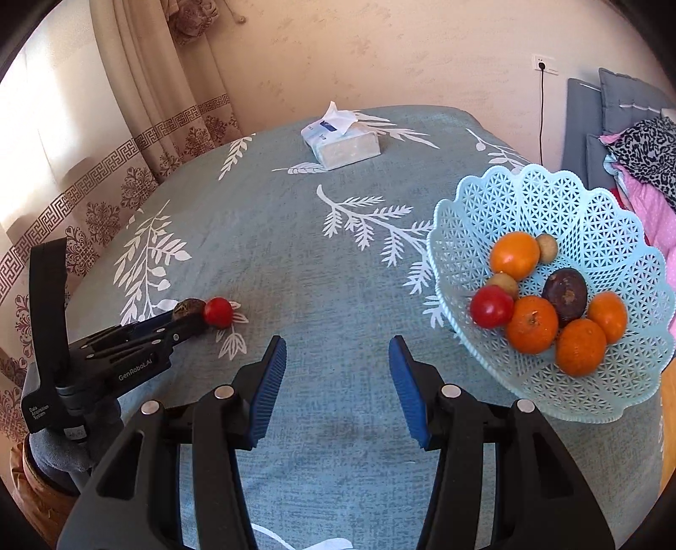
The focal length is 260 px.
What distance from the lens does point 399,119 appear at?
437 mm

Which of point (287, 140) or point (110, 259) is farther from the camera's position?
point (287, 140)

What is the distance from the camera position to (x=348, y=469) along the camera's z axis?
4.62 inches

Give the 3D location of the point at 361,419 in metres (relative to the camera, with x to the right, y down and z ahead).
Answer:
(0.016, 0.085, 0.140)

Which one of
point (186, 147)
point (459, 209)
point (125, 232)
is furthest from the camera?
point (186, 147)

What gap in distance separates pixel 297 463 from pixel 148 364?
0.353ft

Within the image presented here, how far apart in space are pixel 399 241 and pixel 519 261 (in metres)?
0.111

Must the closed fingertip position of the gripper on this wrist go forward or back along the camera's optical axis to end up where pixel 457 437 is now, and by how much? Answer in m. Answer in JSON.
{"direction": "back", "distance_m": 0.074}

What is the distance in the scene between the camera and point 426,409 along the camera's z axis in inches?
2.77

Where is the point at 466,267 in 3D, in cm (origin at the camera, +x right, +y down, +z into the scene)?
(9.7, -0.8, 17.5)

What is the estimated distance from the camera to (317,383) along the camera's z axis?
0.161 meters

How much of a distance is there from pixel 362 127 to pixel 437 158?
0.118m

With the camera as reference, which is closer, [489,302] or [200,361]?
[489,302]

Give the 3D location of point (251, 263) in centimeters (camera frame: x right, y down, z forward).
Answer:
(-8.6, -1.5, 26.1)

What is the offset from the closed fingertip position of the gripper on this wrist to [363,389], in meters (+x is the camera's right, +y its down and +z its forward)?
(0.017, 0.034, 0.024)

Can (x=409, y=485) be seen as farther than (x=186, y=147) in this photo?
No

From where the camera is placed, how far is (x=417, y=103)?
904 millimetres

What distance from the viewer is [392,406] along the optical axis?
0.465ft

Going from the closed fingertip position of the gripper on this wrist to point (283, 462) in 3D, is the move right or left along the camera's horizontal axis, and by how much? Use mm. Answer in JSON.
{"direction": "left", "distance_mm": 32}

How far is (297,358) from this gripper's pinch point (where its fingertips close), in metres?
0.061

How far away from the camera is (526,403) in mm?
62

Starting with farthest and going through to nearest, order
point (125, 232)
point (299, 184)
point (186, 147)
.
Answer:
point (186, 147), point (125, 232), point (299, 184)

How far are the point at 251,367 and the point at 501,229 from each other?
21.7 cm

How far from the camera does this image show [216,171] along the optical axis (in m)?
0.479

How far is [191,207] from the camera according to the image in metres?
0.397

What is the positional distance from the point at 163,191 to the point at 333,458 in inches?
25.33

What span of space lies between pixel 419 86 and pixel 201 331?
117.5 centimetres
